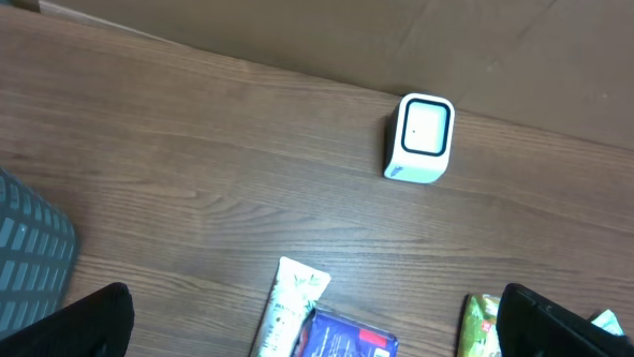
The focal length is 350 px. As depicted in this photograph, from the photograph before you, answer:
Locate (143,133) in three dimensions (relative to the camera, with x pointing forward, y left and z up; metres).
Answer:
(0.548, 0.278, 0.072)

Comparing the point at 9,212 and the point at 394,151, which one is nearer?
the point at 9,212

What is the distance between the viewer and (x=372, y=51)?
571 mm

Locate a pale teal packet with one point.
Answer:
(608,323)

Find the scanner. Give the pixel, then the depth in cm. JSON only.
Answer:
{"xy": [421, 138], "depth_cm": 54.0}

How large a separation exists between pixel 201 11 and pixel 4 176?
38.2 cm

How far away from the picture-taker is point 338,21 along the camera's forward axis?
0.528 m

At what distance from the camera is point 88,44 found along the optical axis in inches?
23.08

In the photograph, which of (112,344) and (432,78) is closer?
(112,344)

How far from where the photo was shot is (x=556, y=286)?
57.0 cm

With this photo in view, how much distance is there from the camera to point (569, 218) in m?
0.617

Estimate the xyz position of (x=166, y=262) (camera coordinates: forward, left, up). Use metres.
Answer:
(0.491, 0.214, -0.119)

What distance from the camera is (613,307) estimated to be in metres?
0.573

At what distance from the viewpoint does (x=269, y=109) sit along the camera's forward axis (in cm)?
59.7

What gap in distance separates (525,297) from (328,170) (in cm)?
49.8

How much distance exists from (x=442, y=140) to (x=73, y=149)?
570 mm

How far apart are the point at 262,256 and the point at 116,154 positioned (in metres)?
0.277

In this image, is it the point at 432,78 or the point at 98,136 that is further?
the point at 432,78

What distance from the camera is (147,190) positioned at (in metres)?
0.520
